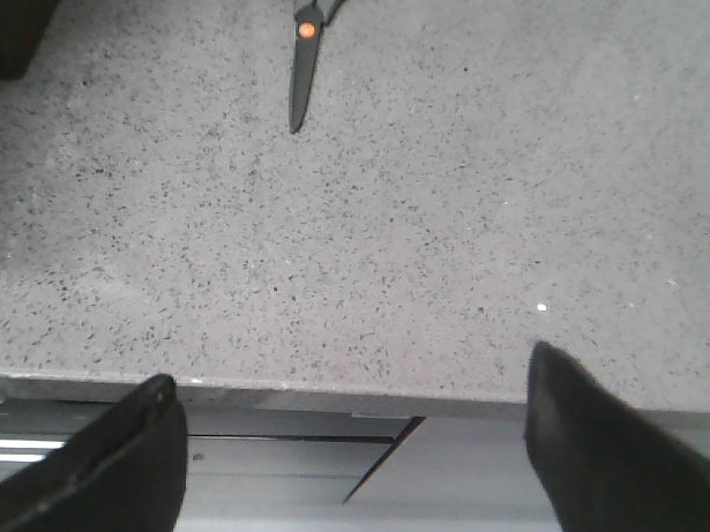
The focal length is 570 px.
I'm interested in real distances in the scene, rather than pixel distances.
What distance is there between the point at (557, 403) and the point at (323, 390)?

17.1 cm

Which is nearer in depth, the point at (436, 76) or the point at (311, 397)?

The point at (311, 397)

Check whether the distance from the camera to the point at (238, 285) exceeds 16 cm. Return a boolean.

True

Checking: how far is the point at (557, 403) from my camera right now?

10.2 cm

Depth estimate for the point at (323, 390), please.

26.2 cm

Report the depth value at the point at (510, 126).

35.1 cm

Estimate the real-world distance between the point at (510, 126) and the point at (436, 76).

5.8 cm

